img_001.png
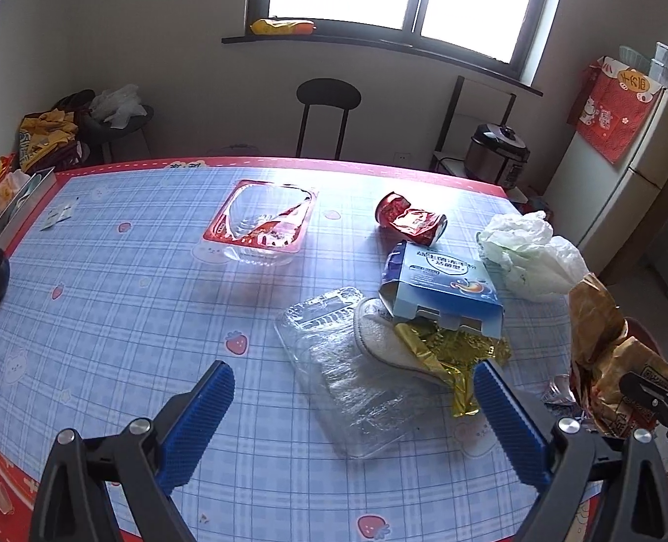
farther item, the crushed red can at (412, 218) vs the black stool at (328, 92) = The black stool
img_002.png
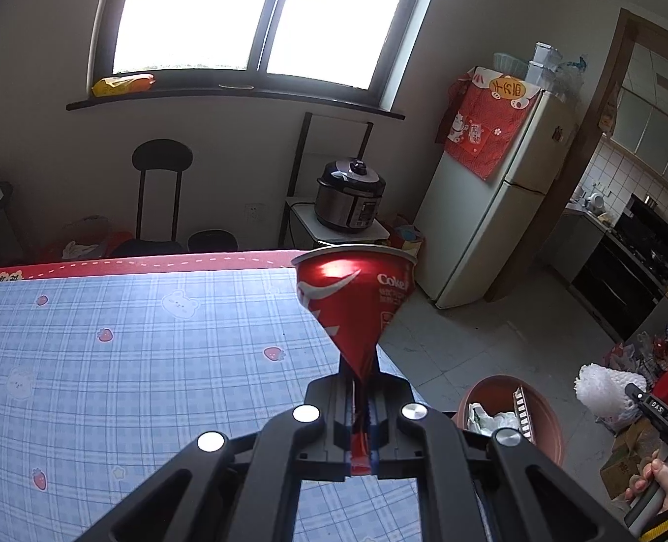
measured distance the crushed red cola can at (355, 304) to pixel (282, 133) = 52.7 in
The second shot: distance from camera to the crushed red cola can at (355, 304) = 3.6 in
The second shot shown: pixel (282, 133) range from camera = 49.2 in
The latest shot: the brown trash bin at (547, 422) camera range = 17.8 in
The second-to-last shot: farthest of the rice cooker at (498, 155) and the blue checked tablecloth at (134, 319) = The rice cooker
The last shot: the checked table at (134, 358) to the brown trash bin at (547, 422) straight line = 29.5 in
